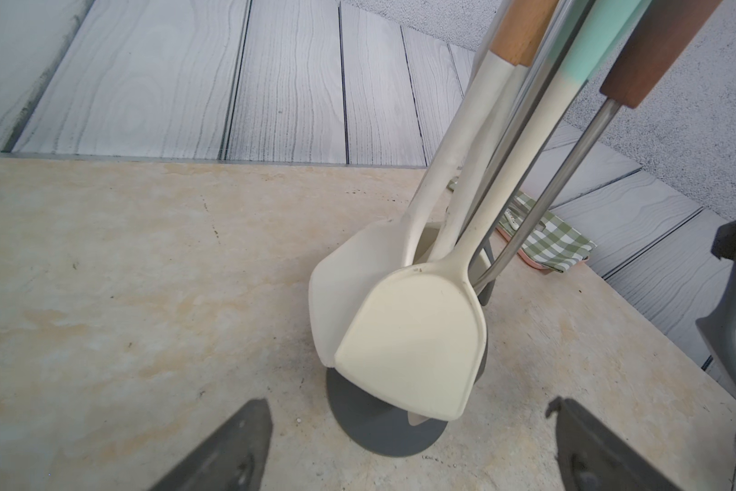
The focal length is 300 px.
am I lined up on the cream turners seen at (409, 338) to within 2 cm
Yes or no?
No.
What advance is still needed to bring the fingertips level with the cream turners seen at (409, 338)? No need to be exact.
3 in.
